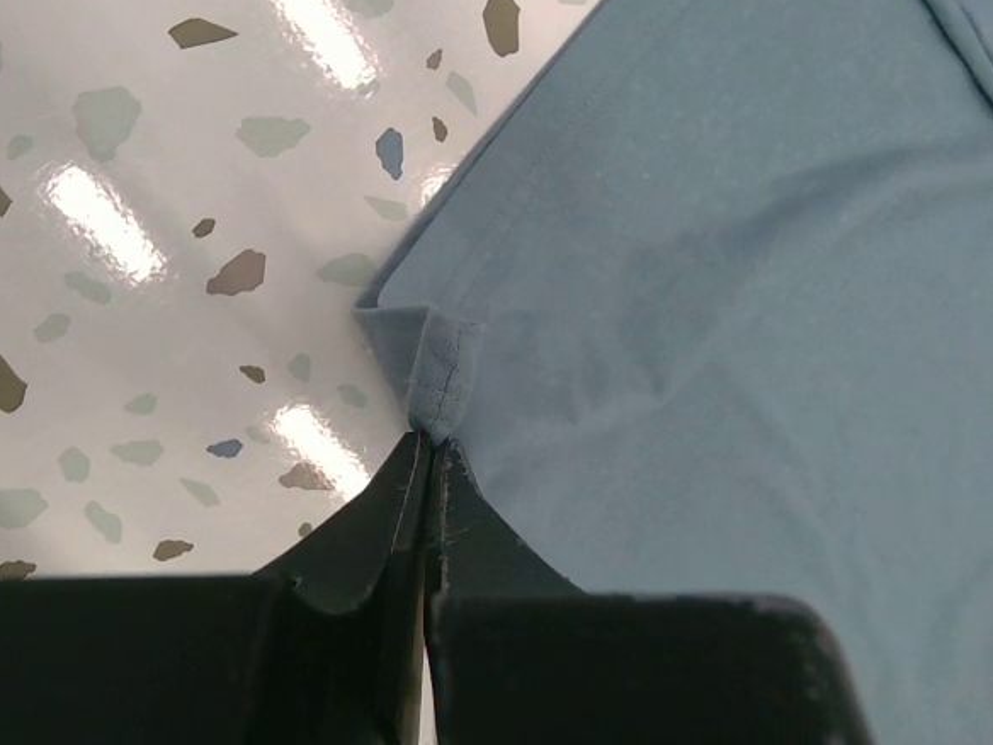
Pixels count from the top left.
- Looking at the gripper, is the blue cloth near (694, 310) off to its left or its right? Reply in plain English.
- Measured against the claw, the blue cloth near (694, 310) lies right.
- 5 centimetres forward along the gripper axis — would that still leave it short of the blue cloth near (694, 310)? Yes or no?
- Yes
